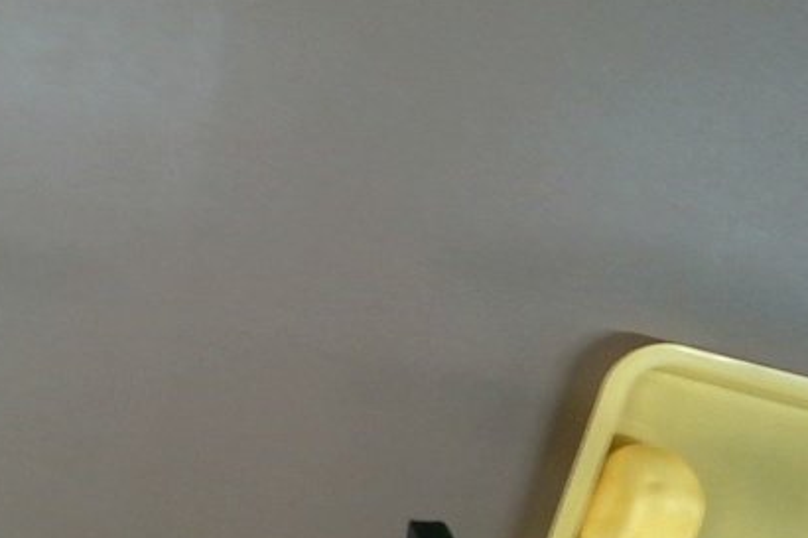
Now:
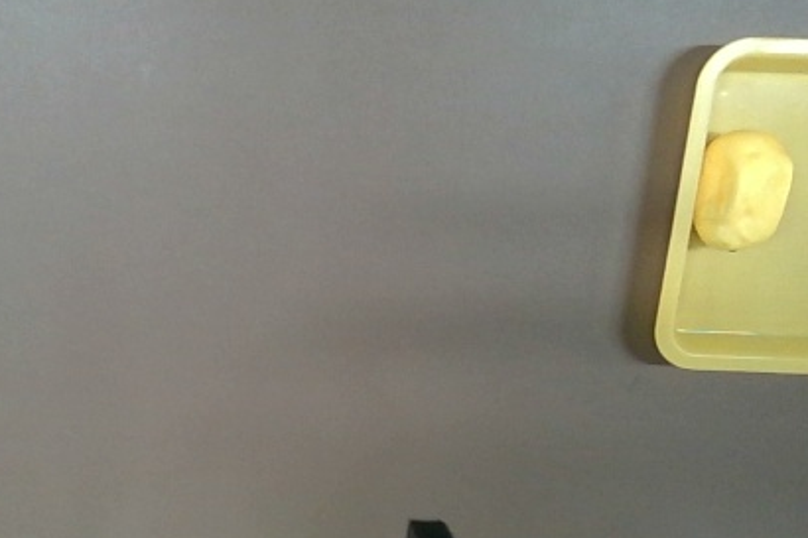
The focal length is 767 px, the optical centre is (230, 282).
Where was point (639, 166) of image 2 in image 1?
[526, 454]
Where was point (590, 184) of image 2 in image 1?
[463, 459]
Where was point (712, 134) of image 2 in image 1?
[620, 438]
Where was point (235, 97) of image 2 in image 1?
[83, 260]
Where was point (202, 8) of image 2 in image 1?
[66, 157]
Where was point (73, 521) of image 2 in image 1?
out of view
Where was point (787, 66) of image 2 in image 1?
[723, 388]
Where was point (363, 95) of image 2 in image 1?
[222, 293]
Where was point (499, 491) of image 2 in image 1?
out of view
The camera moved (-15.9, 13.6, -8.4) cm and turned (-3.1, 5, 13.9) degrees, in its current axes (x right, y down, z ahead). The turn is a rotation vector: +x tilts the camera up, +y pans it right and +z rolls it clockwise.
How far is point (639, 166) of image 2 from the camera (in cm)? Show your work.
In image 1: (526, 454)
Lens distortion: small
With the camera's turn undone = (526, 454) rotated by (3.1, -5, -13.9) degrees = (476, 342)
Parallax in y = 342 - 166 = 176 px
Pixels from centre = 342 - 282 = 60 px
Depth = (focal length × move down - pixels from centre × move ahead) / parallax = (767 × 13.6 - 60 × (-8.4)) / 176 = (10431.2 - (-504)) / 176 = 10935.2 / 176 = 62.1 cm
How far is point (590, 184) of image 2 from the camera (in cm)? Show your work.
In image 1: (463, 459)
Lens distortion: small
With the camera's turn undone = (463, 459) rotated by (3.1, -5, -13.9) degrees = (420, 362)
Parallax in y = 362 - 184 = 178 px
Pixels from centre = 362 - 282 = 80 px
Depth = (focal length × move down - pixels from centre × move ahead) / parallax = (767 × 13.6 - 80 × (-8.4)) / 178 = (10431.2 - (-672)) / 178 = 11103.2 / 178 = 62.4 cm
